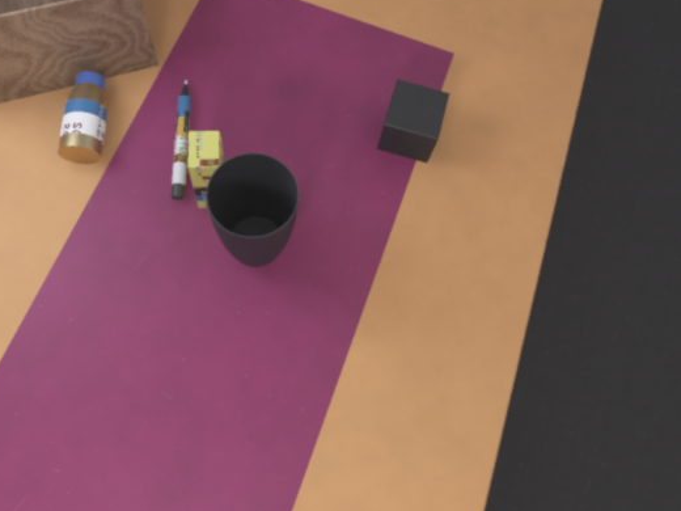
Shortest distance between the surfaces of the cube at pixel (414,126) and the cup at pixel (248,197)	13.4 centimetres
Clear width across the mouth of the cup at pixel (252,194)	7.9 centimetres
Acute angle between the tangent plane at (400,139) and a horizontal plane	90°
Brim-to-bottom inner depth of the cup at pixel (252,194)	12.4 centimetres
